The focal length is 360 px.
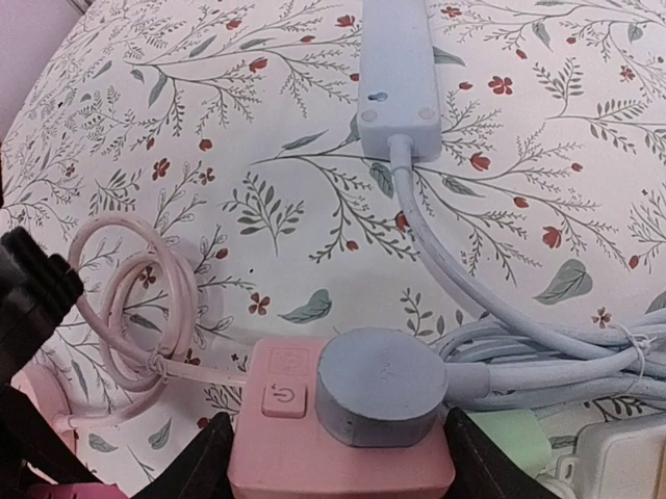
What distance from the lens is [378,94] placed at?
0.586 feet

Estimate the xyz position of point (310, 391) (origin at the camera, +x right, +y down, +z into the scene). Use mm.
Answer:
(-7, 41, 95)

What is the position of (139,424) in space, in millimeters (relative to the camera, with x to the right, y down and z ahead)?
(-120, 109, 178)

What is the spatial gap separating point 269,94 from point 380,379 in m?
0.21

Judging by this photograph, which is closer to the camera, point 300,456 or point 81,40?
point 300,456

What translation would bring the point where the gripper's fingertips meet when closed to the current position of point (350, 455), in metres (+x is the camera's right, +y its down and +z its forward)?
(0.003, 0.000, -0.014)

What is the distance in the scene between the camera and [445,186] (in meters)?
0.18

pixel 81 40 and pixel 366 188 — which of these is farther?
pixel 81 40

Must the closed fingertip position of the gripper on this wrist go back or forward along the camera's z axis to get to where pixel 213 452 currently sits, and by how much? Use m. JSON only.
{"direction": "back", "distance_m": 0.019}

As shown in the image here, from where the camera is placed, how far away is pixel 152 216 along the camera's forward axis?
219 mm

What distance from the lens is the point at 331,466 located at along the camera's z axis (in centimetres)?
7.6

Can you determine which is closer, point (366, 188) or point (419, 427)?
point (419, 427)

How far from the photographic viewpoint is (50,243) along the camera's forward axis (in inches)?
9.58

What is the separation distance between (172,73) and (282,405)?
0.29m

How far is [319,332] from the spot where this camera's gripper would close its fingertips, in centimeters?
8.0

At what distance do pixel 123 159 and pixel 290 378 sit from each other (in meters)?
0.24

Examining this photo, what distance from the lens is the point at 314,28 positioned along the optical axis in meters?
0.24

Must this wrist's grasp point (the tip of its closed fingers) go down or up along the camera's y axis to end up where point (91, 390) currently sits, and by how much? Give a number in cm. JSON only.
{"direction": "down", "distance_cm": 4.6}

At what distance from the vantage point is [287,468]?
75mm

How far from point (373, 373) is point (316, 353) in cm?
3.0

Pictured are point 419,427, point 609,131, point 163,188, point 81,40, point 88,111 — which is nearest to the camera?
point 419,427

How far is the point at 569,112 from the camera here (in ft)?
0.57

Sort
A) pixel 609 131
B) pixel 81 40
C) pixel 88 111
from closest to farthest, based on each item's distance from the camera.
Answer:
pixel 609 131 < pixel 88 111 < pixel 81 40

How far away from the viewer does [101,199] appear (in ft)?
0.78

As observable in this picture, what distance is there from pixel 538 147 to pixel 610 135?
0.06 meters

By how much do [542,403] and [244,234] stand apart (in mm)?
174

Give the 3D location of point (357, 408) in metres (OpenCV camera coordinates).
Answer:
(0.005, 0.036, 0.075)
